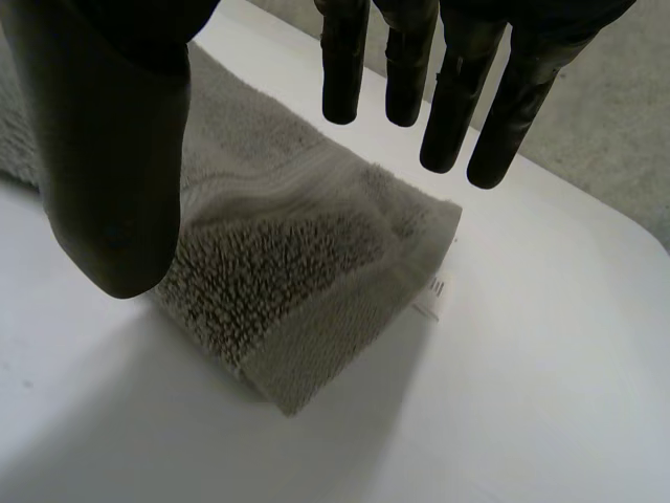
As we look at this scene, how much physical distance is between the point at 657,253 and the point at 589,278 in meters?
0.189

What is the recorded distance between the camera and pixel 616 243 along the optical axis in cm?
48.3

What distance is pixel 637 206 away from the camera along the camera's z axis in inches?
22.01

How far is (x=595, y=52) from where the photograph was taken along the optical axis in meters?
0.506

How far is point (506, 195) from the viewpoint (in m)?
0.470

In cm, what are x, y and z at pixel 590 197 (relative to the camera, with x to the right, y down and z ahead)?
(35.8, -7.0, 56.5)

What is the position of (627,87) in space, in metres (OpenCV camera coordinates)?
(0.369, -0.200, 0.508)

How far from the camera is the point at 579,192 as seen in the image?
1.828 feet

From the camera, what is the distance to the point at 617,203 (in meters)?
0.566

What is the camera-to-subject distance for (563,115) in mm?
547

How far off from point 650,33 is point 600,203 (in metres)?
0.208

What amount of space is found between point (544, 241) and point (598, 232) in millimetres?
119

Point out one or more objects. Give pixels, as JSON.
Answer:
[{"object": "small white label", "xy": [430, 300]}]

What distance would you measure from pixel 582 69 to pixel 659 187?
18.6 centimetres

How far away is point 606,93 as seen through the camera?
51.9 cm
